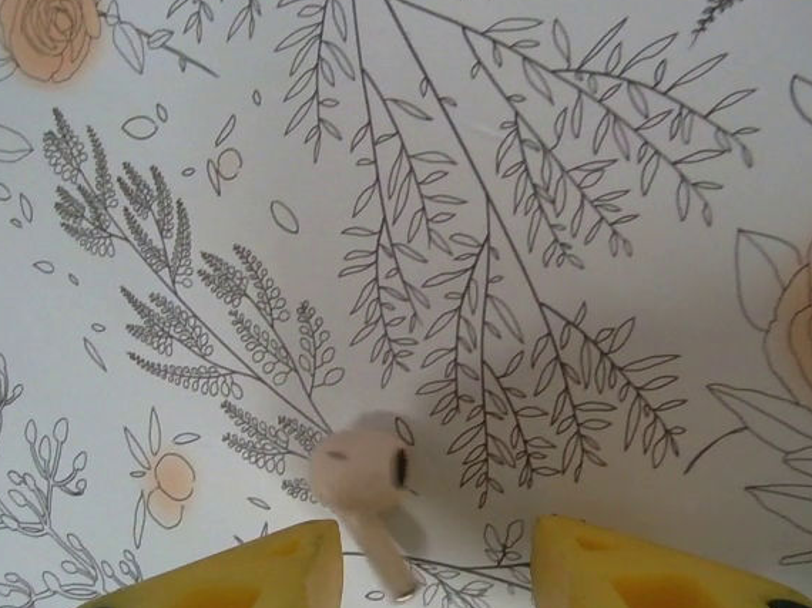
TCP correction for the loose earbud at pixel (371, 481) ... left 12 mm, up 4 mm
tool tip to the loose earbud at pixel (371, 481) along axis ... 11 mm
